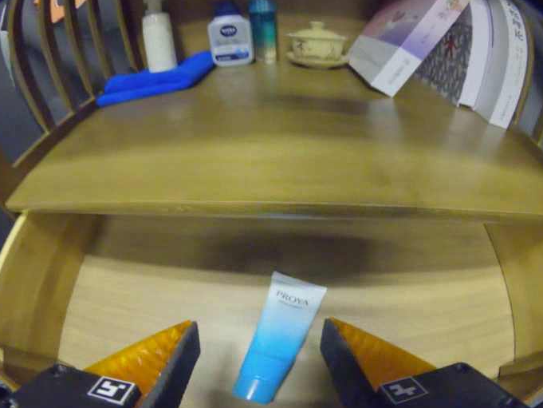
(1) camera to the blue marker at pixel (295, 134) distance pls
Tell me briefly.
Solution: The camera can't see the blue marker from here.
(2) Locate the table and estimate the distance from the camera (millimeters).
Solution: (273, 156), 148 millimeters
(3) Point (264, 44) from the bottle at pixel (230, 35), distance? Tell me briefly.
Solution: About 55 millimeters apart.
